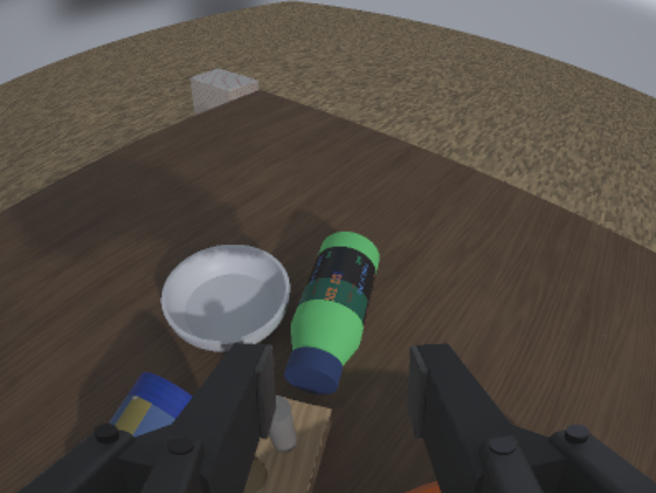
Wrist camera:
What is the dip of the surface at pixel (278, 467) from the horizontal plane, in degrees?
0
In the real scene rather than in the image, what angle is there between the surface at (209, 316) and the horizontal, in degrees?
0
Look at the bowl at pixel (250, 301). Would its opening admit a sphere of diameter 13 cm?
No.
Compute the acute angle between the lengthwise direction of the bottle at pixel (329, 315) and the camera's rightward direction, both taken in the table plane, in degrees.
76
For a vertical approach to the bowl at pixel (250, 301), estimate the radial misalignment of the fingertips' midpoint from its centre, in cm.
13
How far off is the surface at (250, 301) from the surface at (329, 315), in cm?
8
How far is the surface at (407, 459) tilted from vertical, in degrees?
90
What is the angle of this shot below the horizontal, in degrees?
43
